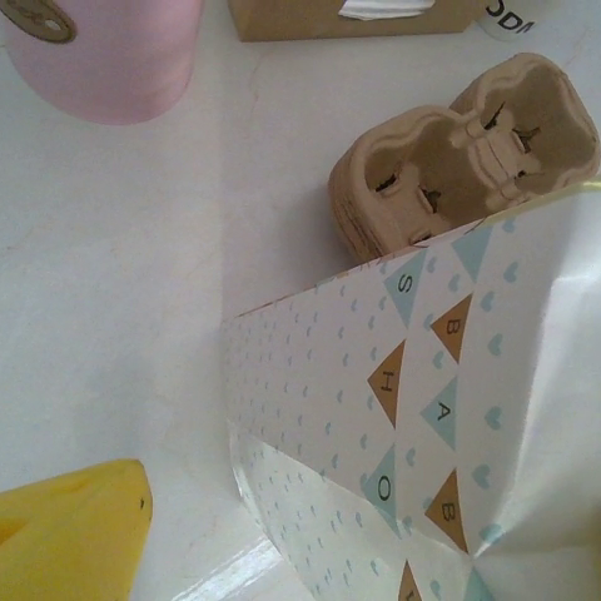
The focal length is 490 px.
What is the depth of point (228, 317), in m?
0.309
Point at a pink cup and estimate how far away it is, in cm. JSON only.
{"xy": [110, 61], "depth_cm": 24.0}
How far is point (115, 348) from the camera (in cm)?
28.1
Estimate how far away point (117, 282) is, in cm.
28.7
